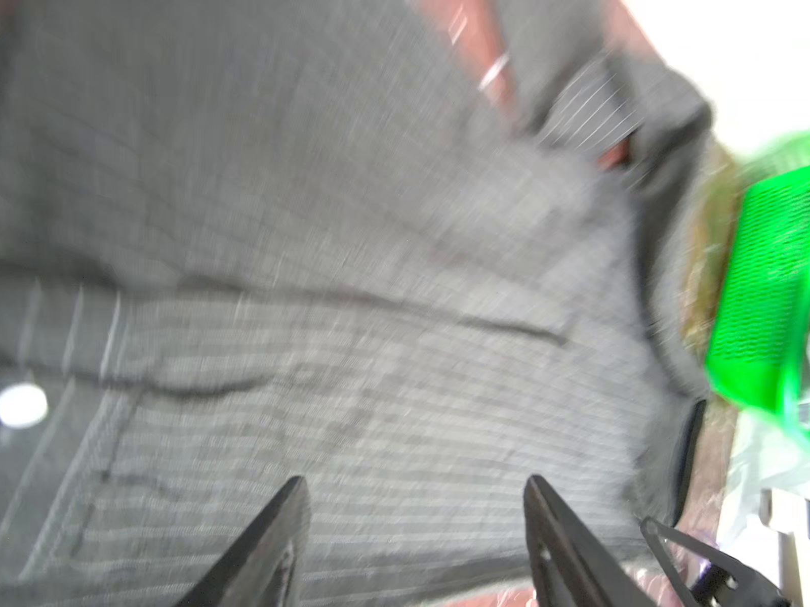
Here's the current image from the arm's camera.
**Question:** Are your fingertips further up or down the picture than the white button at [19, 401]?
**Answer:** down

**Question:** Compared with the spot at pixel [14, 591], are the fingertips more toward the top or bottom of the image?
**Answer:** top

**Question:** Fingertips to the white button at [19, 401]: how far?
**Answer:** 14.5 centimetres

